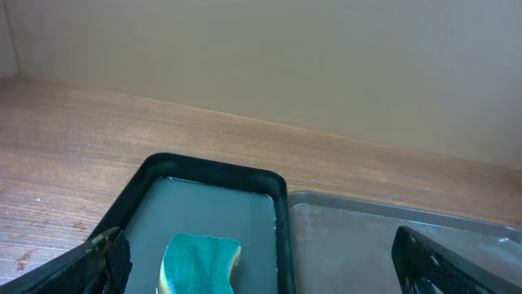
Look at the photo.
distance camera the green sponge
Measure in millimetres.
243
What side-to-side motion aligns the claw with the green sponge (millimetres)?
left by 55
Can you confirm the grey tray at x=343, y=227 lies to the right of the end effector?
yes
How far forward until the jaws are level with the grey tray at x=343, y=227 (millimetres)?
204
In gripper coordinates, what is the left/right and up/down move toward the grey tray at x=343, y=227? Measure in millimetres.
right by 111, then down by 182
